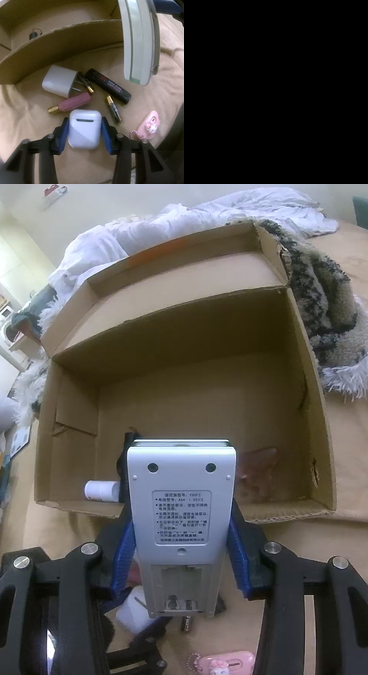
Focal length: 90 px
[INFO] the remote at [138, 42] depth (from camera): 1.8 in
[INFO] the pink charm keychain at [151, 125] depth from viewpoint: 4.6 in
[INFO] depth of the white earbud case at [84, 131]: 3.9 in
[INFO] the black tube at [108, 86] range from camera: 5.3 in
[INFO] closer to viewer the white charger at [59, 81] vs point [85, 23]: point [85, 23]
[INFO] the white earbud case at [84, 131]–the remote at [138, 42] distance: 4.1 in
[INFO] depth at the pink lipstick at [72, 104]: 4.6 in
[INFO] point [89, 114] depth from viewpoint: 4.1 in
